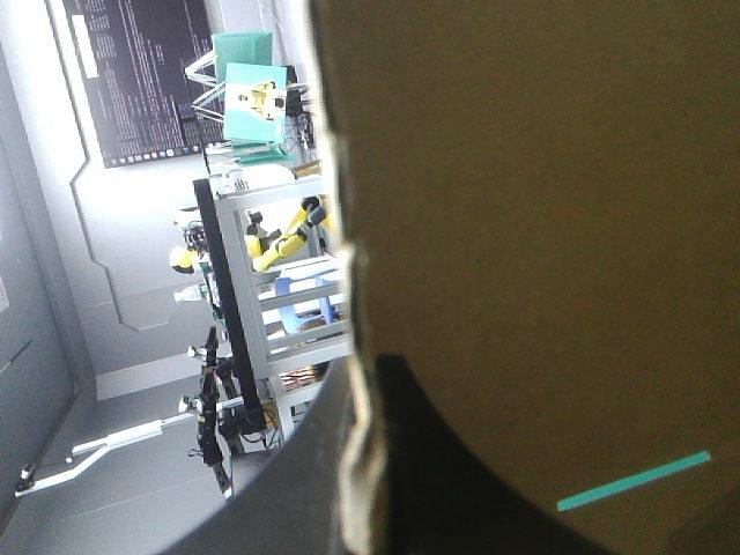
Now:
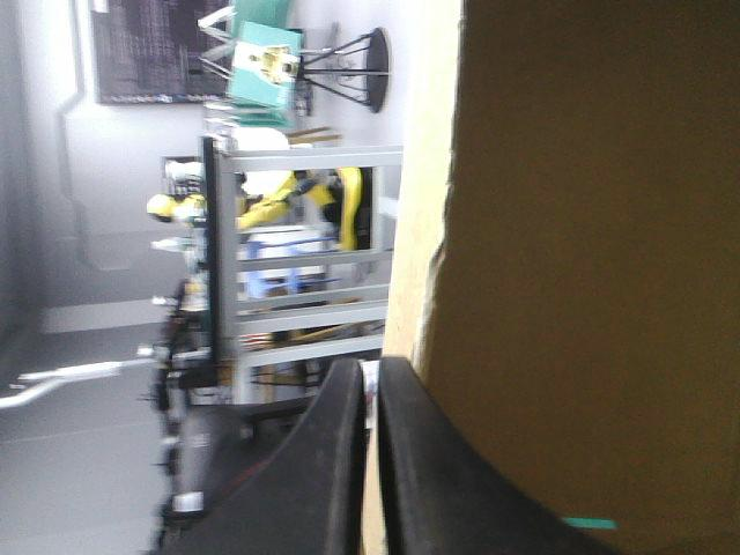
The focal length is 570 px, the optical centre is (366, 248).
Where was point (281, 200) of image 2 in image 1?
[295, 233]
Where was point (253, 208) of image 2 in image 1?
[273, 245]
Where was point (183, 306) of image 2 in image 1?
[219, 354]
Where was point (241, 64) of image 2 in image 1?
[232, 105]
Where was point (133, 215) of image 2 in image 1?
[160, 271]
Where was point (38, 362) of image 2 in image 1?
[91, 431]
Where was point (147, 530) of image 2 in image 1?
out of view
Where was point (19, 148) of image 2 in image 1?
[40, 226]
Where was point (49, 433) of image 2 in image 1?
[112, 501]
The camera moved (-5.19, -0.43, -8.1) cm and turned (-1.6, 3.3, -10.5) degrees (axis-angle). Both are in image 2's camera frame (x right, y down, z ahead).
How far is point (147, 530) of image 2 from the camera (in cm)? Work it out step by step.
Same point in image 1: out of view, so can't triangulate
Estimated depth ≈ 288.7 cm
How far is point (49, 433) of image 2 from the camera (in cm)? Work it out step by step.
Same point in image 1: (112, 501)
Lens distortion: small
Corrected for the turn = (112, 501) rotated by (1.6, -3.3, 10.5) degrees = (33, 435)
Disparity in x = 33 - 49 = -16 px
Pixels from centre = 33 - 366 = -333 px
Depth = (focal length · move right - pixels from centre · move ahead) / disparity = (570 · (-5.19) - (-333) · (-8.1)) / (-16) = (-2958.3 - 2697.3) / (-16) = -5655.6 / (-16) = 353.5 cm
